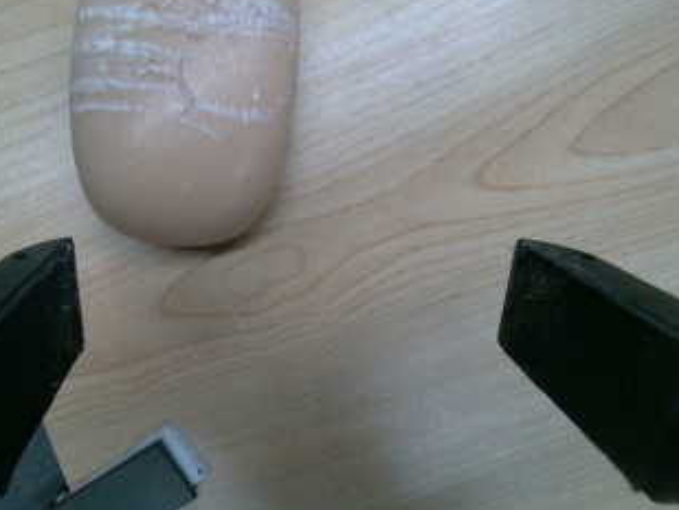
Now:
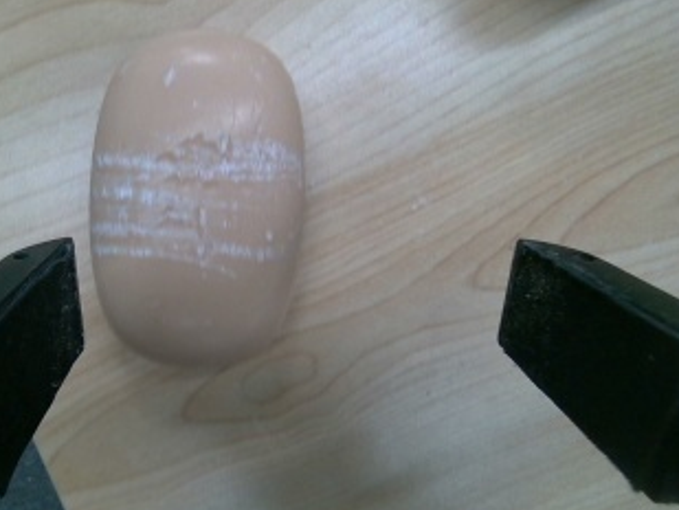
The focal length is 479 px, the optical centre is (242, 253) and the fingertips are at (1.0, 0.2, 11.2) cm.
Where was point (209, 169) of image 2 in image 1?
[194, 20]
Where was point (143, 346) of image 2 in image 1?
[121, 219]
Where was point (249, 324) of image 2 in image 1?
[231, 192]
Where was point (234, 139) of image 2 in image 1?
out of view
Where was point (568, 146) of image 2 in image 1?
[590, 35]
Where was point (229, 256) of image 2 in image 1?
[212, 113]
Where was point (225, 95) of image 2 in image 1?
out of view
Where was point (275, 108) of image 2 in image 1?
out of view
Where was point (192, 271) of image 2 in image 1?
[171, 128]
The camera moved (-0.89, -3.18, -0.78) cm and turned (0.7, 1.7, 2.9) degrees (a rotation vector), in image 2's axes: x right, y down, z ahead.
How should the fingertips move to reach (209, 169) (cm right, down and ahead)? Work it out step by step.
In image 1: (194, 20)
Lens distortion: small
Without the rotation = (194, 20) rotated by (-0.7, -1.7, -2.9) degrees = (168, 29)
Disparity in y = 29 − 169 = -140 px
Pixels from centre = 29 − 253 = -224 px
Depth = (focal length × move down − pixels from centre × move ahead) ÷ disparity = (479 × (-3.18) − (-224) × (-0.78)) ÷ (-140) = (-1523.22 − 174.72) ÷ (-140) = -1697.94 ÷ (-140) = 12.1 cm
Right of the camera = (x − centre x) × depth ÷ focal length = (209 − 242) × 12.1 ÷ 479 = -0.8 cm
Down from the camera = (y − centre y) × depth ÷ focal length = (169 − 253) × 12.1 ÷ 479 = -2.1 cm
From the fingertips = (right, down, depth) − fingertips = (-0.8, -2.1, 12.1) − (1.0, 0.2, 11.2) = (-1.8, -2.3, 0.9) cm
Between the fingers? no
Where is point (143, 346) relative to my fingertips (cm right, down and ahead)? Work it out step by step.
In image 1: (121, 219)
Lens distortion: small
Without the rotation = (121, 219) rotated by (-0.7, -1.7, -2.9) degrees = (104, 231)
Disparity in y = 231 − 346 = -115 px
Pixels from centre = 231 − 253 = -22 px
Depth = (focal length × move down − pixels from centre × move ahead) ÷ disparity = (479 × (-3.18) − (-22) × (-0.78)) ÷ (-115) = (-1523.22 − 17.16) ÷ (-115) = -1540.38 ÷ (-115) = 13.4 cm
Right of the camera = (x − centre x) × depth ÷ focal length = (143 − 242) × 13.4 ÷ 479 = -2.8 cm
Down from the camera = (y − centre y) × depth ÷ focal length = (346 − 253) × 13.4 ÷ 479 = 2.6 cm
From the fingertips = (right, down, depth) − fingertips = (-2.8, 2.6, 13.4) − (1.0, 0.2, 11.2) = (-3.8, 2.4, 2.2) cm
Between the fingers? no
